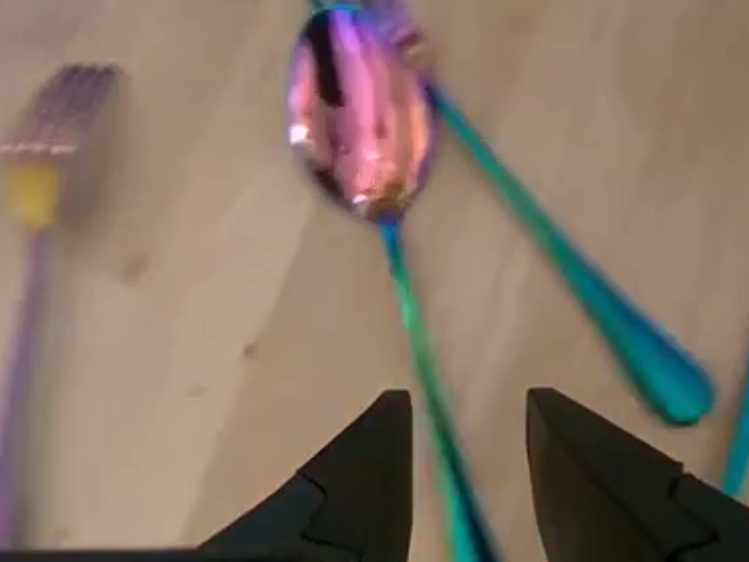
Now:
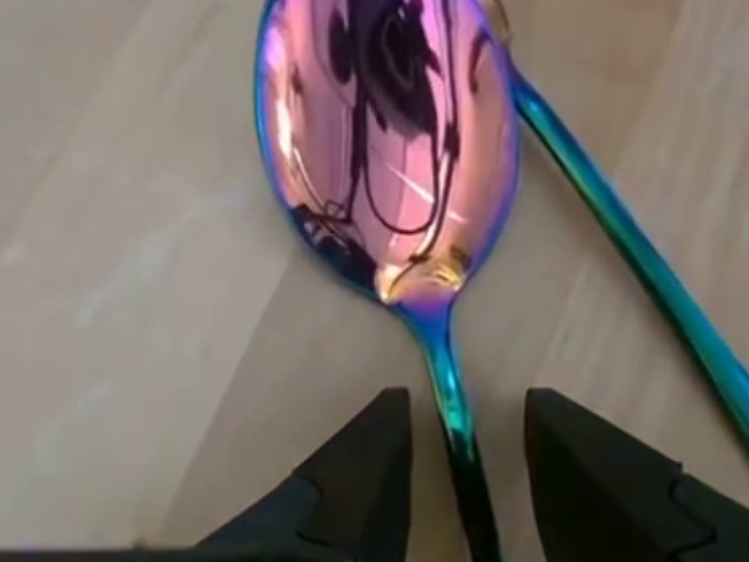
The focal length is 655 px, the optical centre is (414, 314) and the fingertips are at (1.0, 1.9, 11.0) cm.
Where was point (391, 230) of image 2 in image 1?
[356, 175]
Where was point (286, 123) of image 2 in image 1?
[302, 132]
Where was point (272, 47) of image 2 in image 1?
[293, 95]
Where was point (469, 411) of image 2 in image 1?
[413, 279]
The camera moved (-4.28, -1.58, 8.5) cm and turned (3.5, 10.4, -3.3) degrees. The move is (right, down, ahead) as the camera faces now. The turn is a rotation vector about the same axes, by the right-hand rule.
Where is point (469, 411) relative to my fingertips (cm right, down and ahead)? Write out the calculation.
Match in image 1: (413, 279)
Lens distortion: small
With the camera's turn undone = (413, 279) rotated by (-3.5, -10.4, 3.3) degrees = (294, 315)
Shift in x = 294 - 469 = -175 px
Pixels from centre = 294 - 414 = -120 px
Depth = (focal length · move right - pixels from centre · move ahead) / shift = (655 · (-4.28) - (-120) · 8.5) / (-175) = (-2803.4 - (-1020)) / (-175) = -1783.4 / (-175) = 10.2 cm
Right of the camera = (x - centre x) · depth / focal length = (469 - 414) · 10.2 / 655 = 0.9 cm
Down from the camera = (y - centre y) · depth / focal length = (411 - 314) · 10.2 / 655 = 1.5 cm
From the fingertips = (right, down, depth) - fingertips = (0.9, 1.5, 10.2) - (1.0, 1.9, 11.0) = (-0.1, -0.4, -0.8) cm
Would the fingertips close on that exact spot? yes
